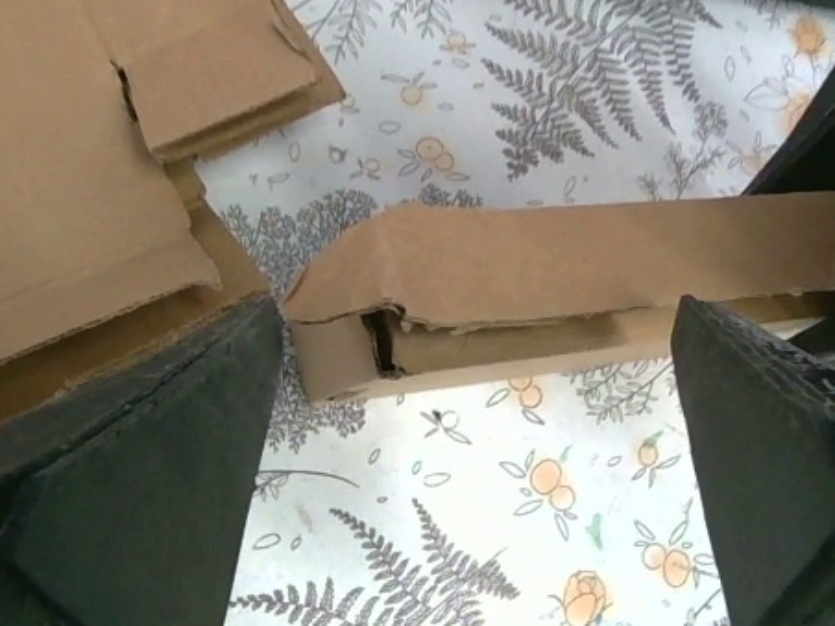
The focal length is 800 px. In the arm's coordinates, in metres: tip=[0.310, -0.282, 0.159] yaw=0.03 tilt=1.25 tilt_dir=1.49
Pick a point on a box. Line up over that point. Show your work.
Box: pixel (453, 294)
Where the gripper would land: (472, 321)
Error right in the image ≈ -0.004 m
Error up in the image ≈ 0.005 m
Image right, in the arm's axes = (cos(yaw), sin(yaw)) = (cos(0.03), sin(0.03)) = (1.000, 0.030)
Image up, in the arm's axes = (-sin(yaw), cos(yaw)) = (-0.030, 1.000)
Move = error right · image right + error up · image up = -0.004 · (1.000, 0.030) + 0.005 · (-0.030, 1.000) = (-0.004, 0.005) m
Target = tip + move = (0.310, -0.282) + (-0.004, 0.005) = (0.306, -0.277) m
Length of the move = √((-0.004)² + 0.005²) = 0.006 m
Lined up already (within 0.02 m)? 0.006 < 0.02, so yes
